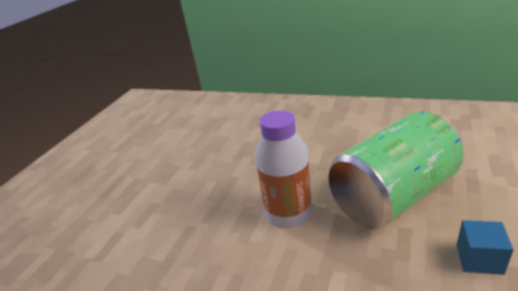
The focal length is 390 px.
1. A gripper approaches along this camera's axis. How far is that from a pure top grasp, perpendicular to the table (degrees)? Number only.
58
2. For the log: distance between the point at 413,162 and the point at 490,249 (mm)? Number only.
87
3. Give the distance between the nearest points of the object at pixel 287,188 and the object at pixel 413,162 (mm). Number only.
17
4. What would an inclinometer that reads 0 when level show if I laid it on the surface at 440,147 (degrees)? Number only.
50
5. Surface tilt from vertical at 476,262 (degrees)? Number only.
0
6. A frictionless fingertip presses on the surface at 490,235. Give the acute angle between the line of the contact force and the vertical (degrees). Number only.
0
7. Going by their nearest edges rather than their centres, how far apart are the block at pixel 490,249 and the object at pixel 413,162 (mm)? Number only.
39
